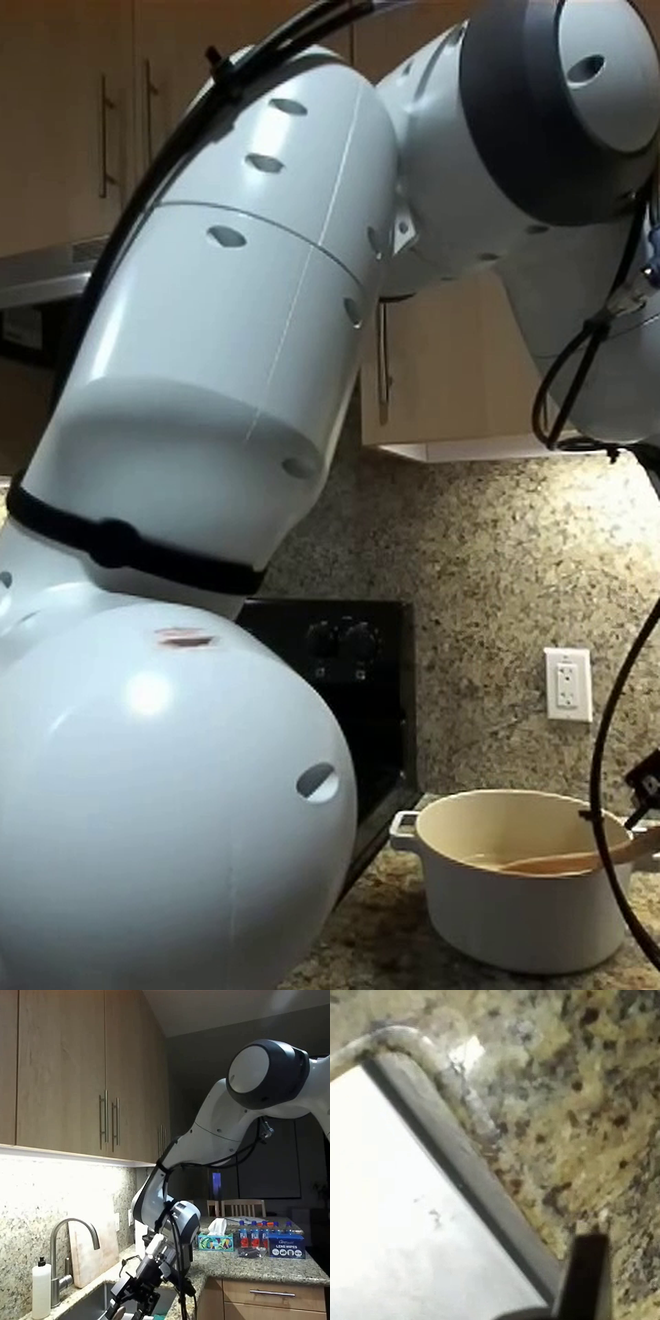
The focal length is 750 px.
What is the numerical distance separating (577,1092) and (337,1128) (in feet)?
0.56

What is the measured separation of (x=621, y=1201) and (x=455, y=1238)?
184 millimetres

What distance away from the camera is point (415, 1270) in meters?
0.48

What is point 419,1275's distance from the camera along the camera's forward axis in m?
0.48

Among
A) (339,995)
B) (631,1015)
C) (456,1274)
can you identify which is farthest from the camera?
(456,1274)

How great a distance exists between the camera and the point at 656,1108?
303 mm

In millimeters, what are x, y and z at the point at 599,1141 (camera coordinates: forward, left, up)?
(296, -41, 6)

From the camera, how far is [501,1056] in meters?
0.26

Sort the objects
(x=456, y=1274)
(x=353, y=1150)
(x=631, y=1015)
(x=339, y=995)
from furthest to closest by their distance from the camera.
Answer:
(x=456, y=1274) > (x=353, y=1150) > (x=631, y=1015) > (x=339, y=995)

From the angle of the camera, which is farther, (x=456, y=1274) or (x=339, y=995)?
(x=456, y=1274)

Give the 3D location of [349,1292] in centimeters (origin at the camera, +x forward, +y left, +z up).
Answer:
(46.6, 8.1, -8.0)

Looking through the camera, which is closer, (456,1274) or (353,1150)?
(353,1150)

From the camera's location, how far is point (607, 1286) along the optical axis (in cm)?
14.3

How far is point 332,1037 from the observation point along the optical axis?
0.23 m

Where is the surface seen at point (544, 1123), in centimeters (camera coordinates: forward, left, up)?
(28.0, -1.8, 1.1)

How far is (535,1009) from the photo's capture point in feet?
0.84

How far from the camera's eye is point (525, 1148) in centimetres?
28.0

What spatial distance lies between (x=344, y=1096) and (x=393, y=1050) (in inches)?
6.62

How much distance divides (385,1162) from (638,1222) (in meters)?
0.16

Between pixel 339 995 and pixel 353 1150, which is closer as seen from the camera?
pixel 339 995

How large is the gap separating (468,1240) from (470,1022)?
25.7 centimetres

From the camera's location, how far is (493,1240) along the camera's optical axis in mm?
494

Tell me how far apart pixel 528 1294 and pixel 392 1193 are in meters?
0.14
